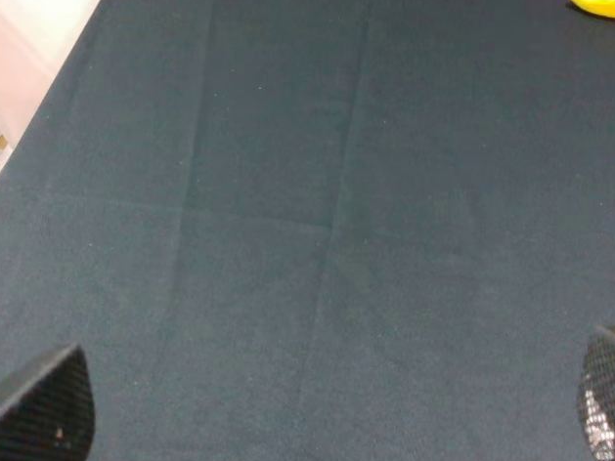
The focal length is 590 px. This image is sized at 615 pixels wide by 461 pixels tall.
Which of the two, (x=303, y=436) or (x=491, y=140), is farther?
(x=491, y=140)

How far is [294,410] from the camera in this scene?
340mm

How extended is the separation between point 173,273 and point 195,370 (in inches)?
2.56

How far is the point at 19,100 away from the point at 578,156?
0.52 metres

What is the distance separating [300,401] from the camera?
0.34 metres

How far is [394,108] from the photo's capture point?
1.492 ft

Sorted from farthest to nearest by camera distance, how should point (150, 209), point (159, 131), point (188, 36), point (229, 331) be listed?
point (188, 36) → point (159, 131) → point (150, 209) → point (229, 331)

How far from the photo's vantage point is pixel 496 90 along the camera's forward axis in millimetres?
469

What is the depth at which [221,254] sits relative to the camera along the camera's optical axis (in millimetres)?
387

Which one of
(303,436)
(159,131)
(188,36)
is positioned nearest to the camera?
(303,436)

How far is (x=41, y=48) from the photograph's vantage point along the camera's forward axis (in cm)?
56.9

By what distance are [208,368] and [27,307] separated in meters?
0.12

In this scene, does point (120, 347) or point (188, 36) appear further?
point (188, 36)

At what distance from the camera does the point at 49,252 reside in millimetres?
383

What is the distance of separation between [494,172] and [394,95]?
0.320ft

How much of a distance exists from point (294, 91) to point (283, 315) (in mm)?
186

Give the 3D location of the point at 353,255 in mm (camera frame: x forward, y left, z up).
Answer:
(391, -30, -16)

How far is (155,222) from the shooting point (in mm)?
397

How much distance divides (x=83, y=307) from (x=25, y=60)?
33.3 cm

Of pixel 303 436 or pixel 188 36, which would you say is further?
pixel 188 36

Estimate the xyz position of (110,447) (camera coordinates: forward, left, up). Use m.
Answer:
(0.327, 0.107, -0.118)

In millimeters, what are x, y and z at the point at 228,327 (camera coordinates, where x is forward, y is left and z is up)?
(363, 48, -59)

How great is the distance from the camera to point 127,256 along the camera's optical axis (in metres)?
0.38
